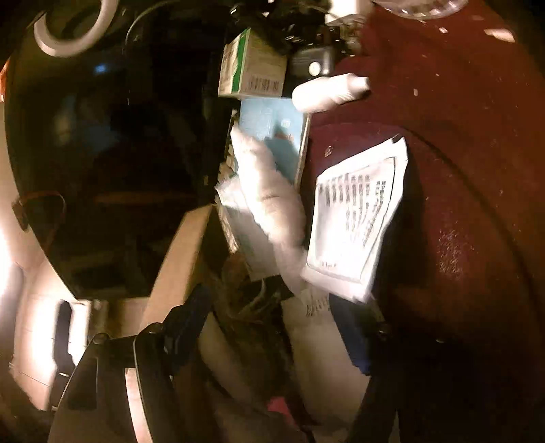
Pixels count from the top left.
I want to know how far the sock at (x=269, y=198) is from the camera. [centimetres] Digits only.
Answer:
16.1
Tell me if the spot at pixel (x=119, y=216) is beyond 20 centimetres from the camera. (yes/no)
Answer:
yes
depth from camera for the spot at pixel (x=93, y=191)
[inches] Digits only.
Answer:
11.0
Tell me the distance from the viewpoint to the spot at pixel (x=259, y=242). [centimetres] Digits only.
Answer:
19.9
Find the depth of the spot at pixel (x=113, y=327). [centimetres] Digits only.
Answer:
109.6
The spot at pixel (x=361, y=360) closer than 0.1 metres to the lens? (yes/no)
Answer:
yes
